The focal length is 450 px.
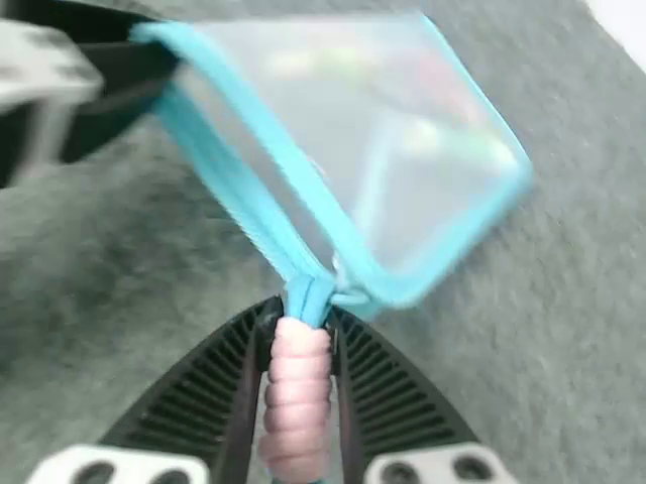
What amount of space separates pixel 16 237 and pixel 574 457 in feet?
1.040

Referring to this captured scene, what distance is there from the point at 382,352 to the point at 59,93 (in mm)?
97

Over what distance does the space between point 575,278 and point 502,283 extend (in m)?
0.056

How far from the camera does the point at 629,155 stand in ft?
1.135

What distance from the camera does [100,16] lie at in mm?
147

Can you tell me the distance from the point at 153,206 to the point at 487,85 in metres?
0.243

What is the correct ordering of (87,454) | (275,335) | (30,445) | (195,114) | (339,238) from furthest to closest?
(30,445)
(195,114)
(339,238)
(275,335)
(87,454)

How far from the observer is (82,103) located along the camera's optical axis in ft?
0.381

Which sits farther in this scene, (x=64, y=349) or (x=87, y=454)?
(x=64, y=349)

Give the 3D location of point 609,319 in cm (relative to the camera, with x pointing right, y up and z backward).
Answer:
(17.8, -5.0, -29.5)

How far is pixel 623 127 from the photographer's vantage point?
354 mm

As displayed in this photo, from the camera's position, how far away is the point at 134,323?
0.722ft

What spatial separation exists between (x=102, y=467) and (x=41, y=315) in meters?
0.172

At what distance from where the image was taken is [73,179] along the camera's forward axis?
0.233m

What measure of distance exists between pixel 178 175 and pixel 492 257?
0.193m

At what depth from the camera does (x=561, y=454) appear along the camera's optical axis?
0.257m

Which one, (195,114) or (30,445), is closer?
(195,114)

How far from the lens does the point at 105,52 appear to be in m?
0.128

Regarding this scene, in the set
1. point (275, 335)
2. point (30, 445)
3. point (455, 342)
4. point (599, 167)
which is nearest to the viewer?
point (275, 335)

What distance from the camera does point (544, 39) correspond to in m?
0.359

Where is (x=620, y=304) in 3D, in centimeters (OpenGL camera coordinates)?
(19.0, -4.1, -30.1)

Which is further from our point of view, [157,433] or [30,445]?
[30,445]

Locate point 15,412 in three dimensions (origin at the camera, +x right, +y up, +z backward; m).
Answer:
(-0.138, -0.074, -0.197)
